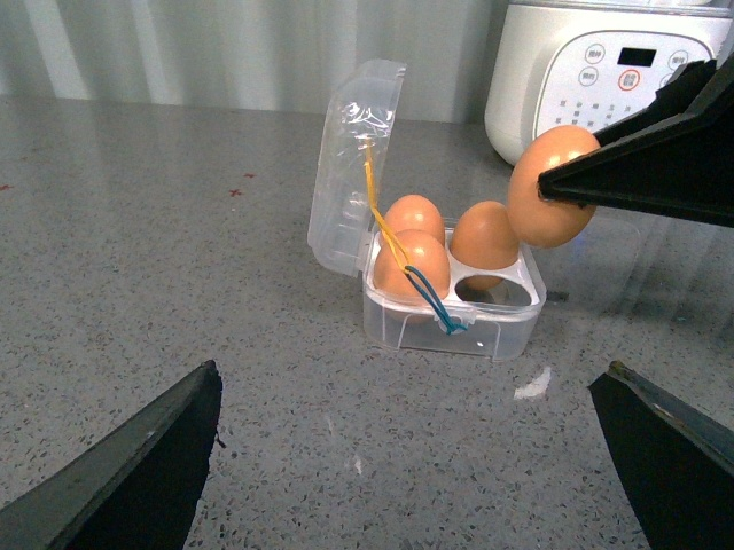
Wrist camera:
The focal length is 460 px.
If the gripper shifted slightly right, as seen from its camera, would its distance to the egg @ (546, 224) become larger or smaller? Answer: smaller
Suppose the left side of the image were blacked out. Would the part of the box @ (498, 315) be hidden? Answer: no
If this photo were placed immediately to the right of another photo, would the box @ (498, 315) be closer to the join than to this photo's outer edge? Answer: no
